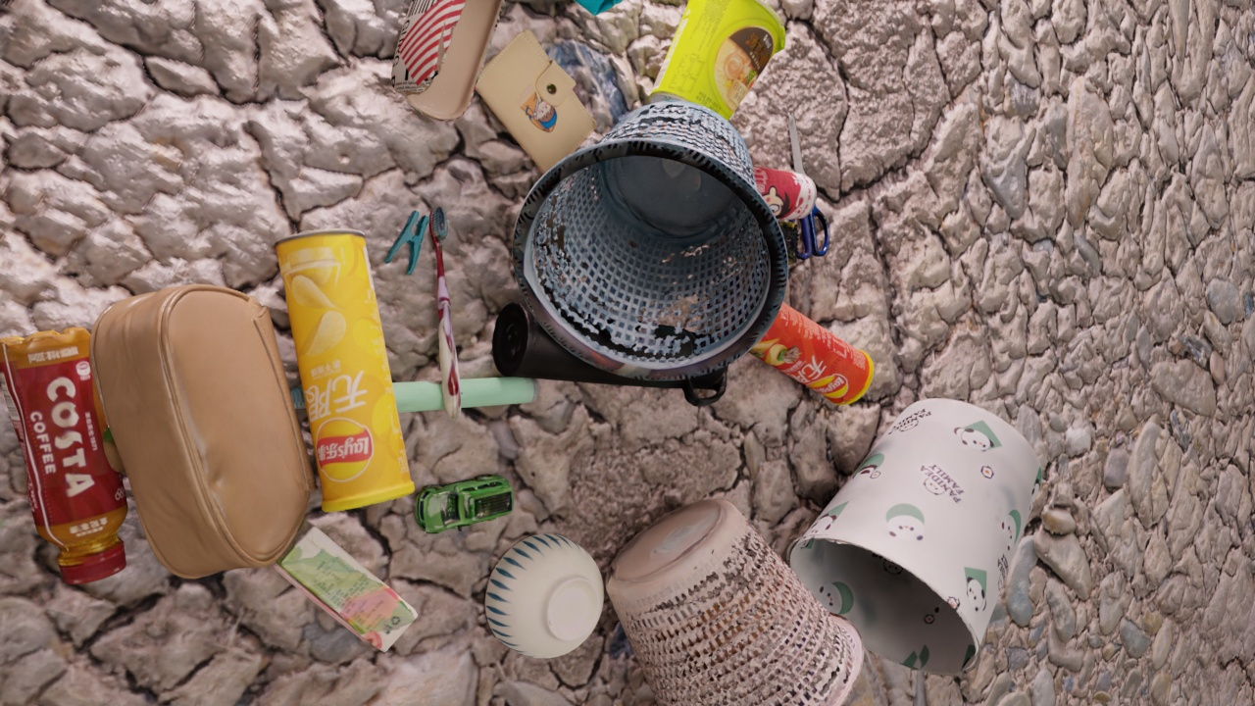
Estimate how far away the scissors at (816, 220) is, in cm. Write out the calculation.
Opposite edges: (792, 113), (798, 260)
True span across the view ≈ 17.3 cm
Apparent span = √((798 - 792)² + (260 - 113)²) = 147 px
Focal length ≈ 900 px
Depth = focal length × true span / apparent span = 900 × 17.3 / 147 = 105.9 cm
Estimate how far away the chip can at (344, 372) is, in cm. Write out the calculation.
Opposite edges: (319, 230), (369, 506)
True span across the view ≈ 22.0 cm
Apparent span = √((369 - 319)² + (506 - 230)²) = 280 px
Depth = focal length × true span / apparent span = 900 × 22.0 / 280 = 70.7 cm
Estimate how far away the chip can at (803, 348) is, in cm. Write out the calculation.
Opposite edges: (769, 327), (868, 389)
True span across the view ≈ 13.1 cm
Apparent span = √((868 - 769)² + (389 - 327)²) = 117 px
Depth = focal length × true span / apparent span = 900 × 13.1 / 117 = 100.8 cm
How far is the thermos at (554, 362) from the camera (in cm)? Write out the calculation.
Opposite edges: (493, 330), (717, 400)
True span across the view ≈ 22.8 cm
Apparent span = √((717 - 493)² + (400 - 330)²) = 235 px
Depth = focal length × true span / apparent span = 900 × 22.8 / 235 = 87.3 cm
